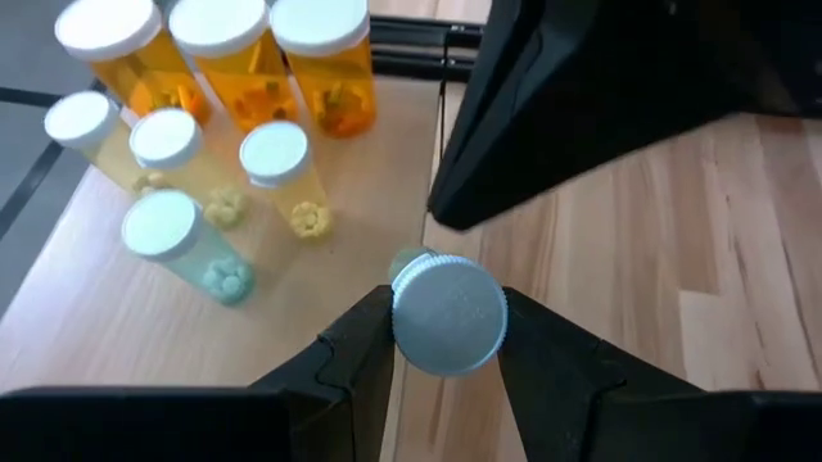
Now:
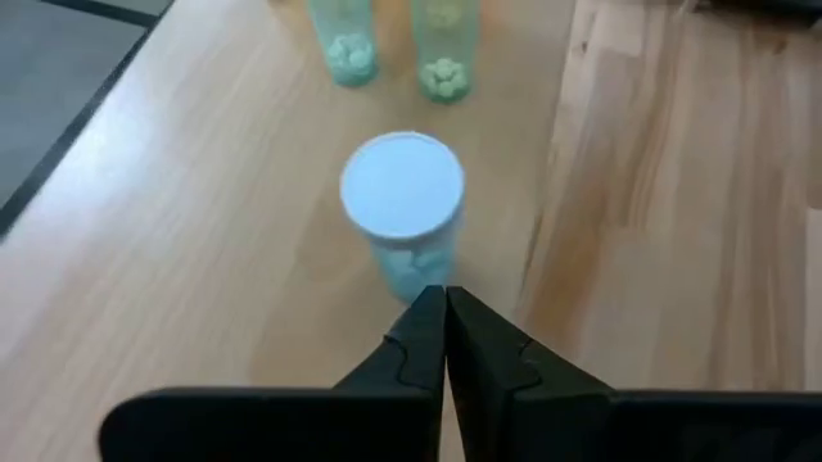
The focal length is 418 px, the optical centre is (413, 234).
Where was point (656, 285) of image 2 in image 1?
hidden
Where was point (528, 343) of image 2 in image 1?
on the gripper
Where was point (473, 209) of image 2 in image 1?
hidden
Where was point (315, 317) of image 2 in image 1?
out of view
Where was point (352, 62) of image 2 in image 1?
[225, 288]
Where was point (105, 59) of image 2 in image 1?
[29, 145]
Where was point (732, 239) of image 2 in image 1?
[620, 330]
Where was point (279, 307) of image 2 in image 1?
out of view
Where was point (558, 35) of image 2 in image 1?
[412, 230]
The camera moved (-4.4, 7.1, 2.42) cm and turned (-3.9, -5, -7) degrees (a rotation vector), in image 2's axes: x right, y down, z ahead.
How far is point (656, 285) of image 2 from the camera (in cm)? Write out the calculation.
Same point in image 1: hidden, so can't triangulate
Depth by eye: about 28.0 cm
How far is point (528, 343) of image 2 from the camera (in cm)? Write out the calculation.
Same point in image 1: it moves with the camera, so can't triangulate
Depth by eye: about 7.3 cm
